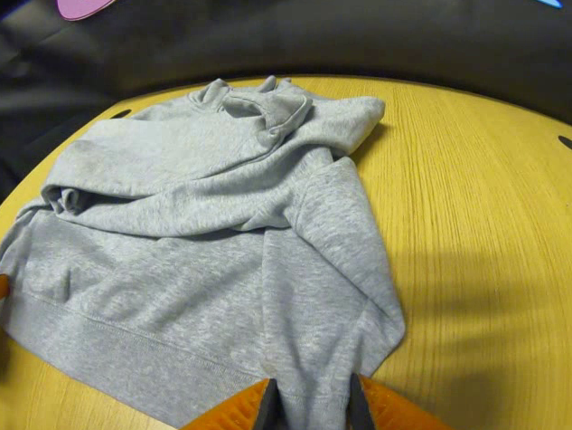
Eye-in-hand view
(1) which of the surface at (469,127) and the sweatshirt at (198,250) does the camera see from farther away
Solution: The surface at (469,127)
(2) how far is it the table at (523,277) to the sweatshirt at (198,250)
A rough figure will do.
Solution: 25 centimetres
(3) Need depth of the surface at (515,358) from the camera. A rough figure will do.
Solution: 12 centimetres
